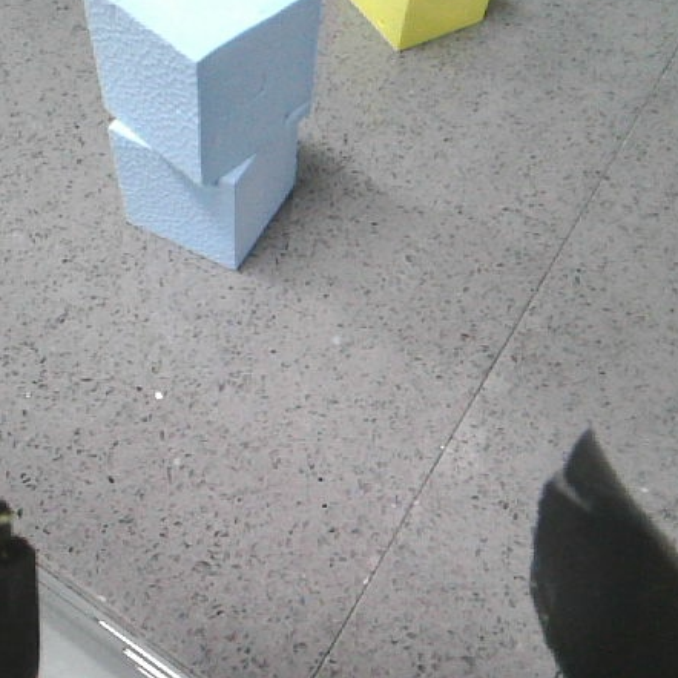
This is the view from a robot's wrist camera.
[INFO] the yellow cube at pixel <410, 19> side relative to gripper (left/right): right
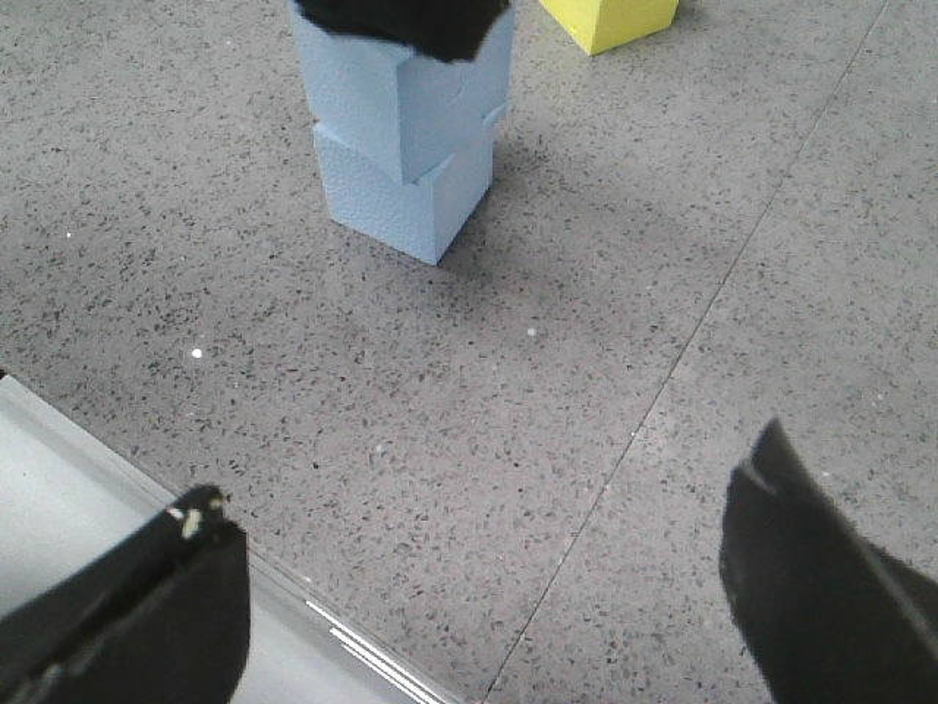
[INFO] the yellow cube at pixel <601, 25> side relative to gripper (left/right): right
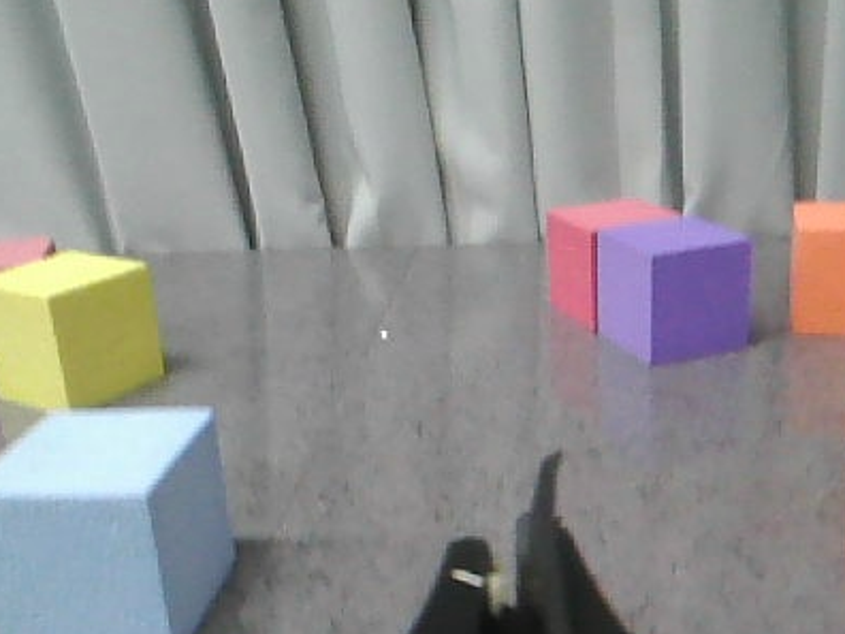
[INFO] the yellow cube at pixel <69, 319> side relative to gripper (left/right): left
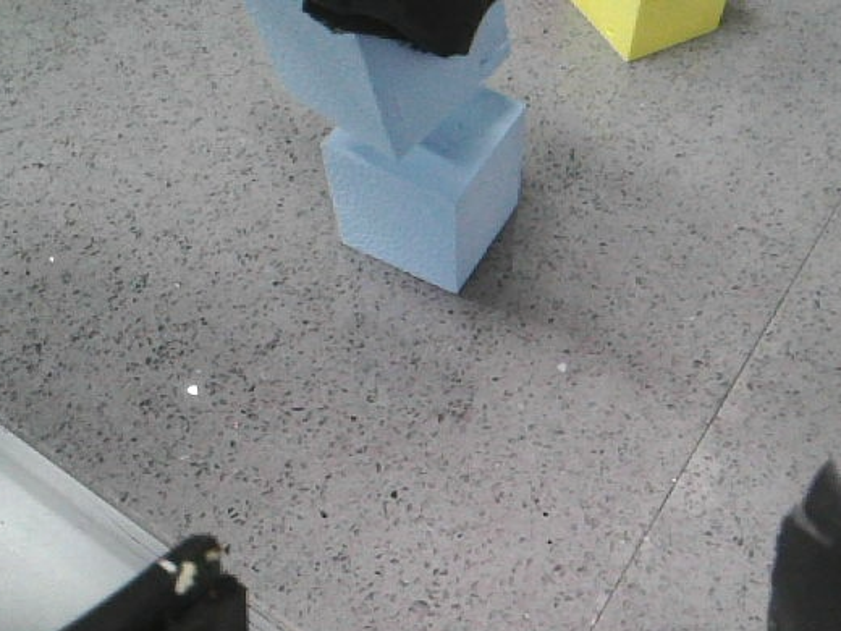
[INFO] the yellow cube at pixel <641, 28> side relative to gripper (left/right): right
